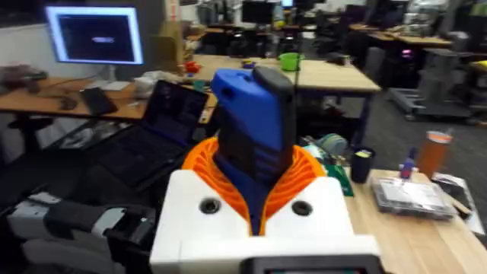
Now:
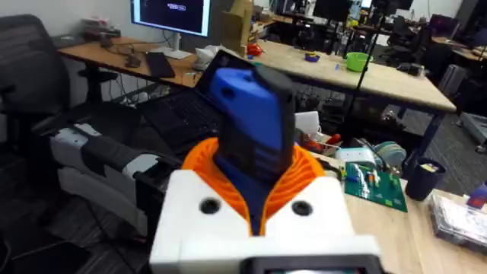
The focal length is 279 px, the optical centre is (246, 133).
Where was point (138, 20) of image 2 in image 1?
[64, 59]
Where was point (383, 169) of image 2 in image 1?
[329, 160]
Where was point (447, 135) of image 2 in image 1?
[381, 111]
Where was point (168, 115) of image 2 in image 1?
[120, 155]
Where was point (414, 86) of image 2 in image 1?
[343, 75]
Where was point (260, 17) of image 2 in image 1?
[191, 31]
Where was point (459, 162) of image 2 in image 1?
[394, 133]
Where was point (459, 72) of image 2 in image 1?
[378, 53]
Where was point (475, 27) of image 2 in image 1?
[381, 11]
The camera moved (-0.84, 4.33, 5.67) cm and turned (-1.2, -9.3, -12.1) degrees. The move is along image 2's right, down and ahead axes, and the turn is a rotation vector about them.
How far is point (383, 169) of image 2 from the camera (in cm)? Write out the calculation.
Same point in image 1: (329, 160)
Lens distortion: small
Without the rotation = (329, 160) rotated by (1.2, 9.3, 12.1) degrees = (373, 178)
Shift in x = 373 − 383 = -10 px
Pixels from centre = 373 − 246 = 127 px
Depth = (focal length × move right − pixels from centre × move ahead) ÷ shift = (279 × (-0.84) − 127 × 5.67) ÷ (-10) = (-234.36 − 720.09) ÷ (-10) = -954.45 ÷ (-10) = 95.4 cm
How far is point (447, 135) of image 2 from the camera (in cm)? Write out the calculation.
Same point in image 1: (381, 111)
Lens distortion: small
Without the rotation = (381, 111) rotated by (1.2, 9.3, 12.1) degrees = (445, 139)
Shift in y = 139 − 135 = 4 px, too small to triangulate
Depth by eye ≈ 334.5 cm
